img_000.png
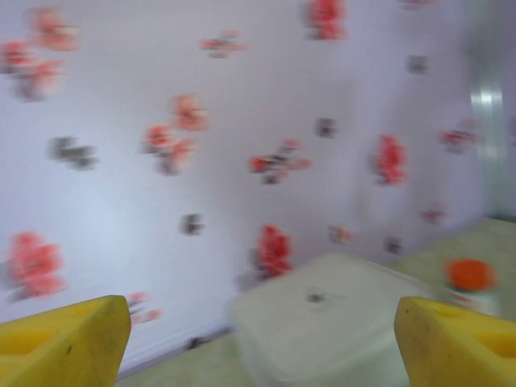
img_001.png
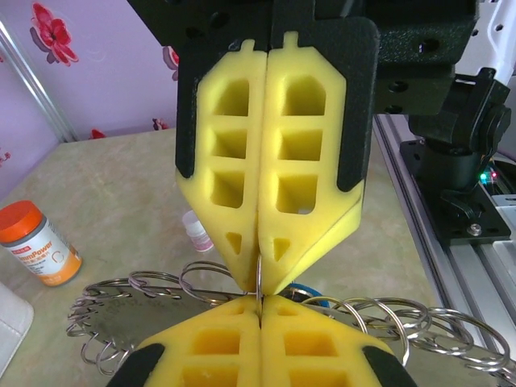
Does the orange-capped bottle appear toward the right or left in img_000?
right
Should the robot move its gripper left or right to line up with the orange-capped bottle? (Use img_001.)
left
